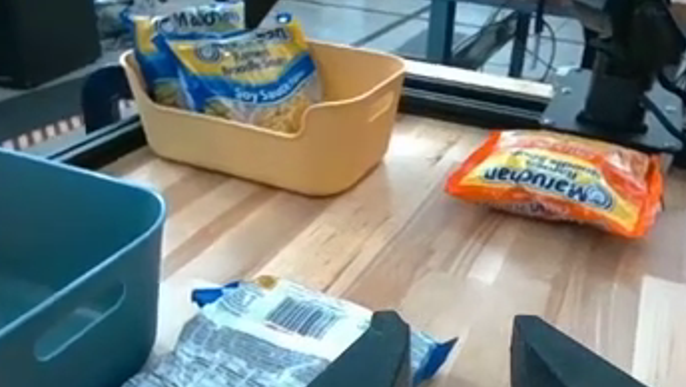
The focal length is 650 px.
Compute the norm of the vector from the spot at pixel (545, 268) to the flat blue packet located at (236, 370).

22.2 centimetres

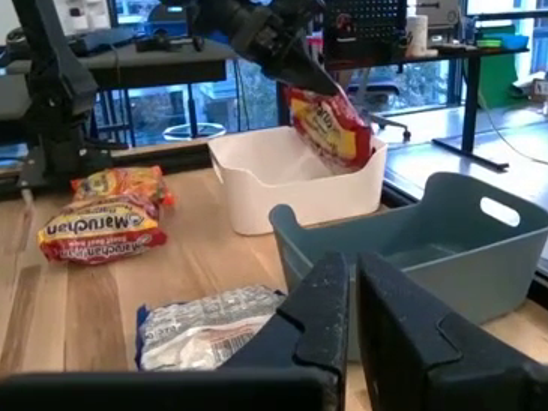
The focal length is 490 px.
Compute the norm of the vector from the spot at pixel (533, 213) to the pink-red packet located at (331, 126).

27.8 centimetres

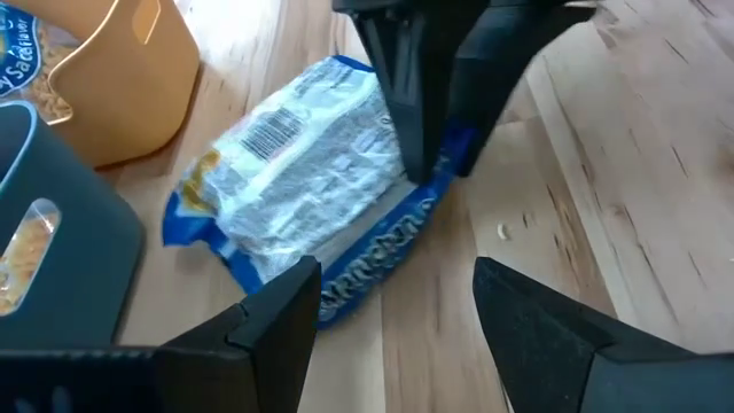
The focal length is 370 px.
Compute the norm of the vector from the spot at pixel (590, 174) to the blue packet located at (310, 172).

12.4 centimetres

